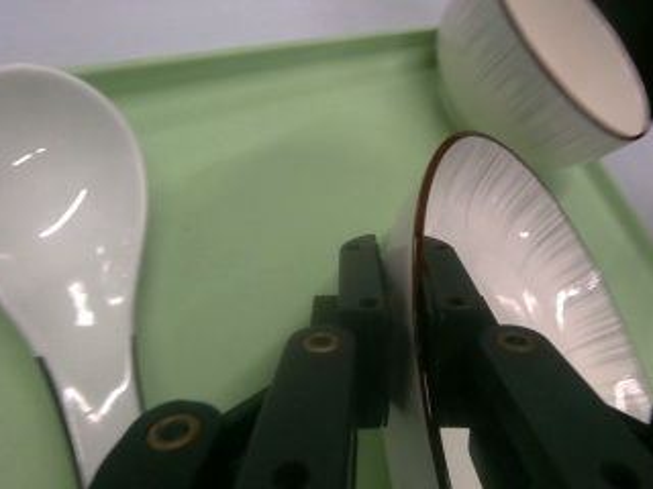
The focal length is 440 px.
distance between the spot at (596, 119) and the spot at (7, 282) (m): 0.20
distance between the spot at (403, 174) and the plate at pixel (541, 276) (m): 0.08
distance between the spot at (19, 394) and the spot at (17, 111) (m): 0.07
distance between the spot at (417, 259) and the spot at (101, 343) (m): 0.08
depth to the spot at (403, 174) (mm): 200
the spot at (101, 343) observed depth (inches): 4
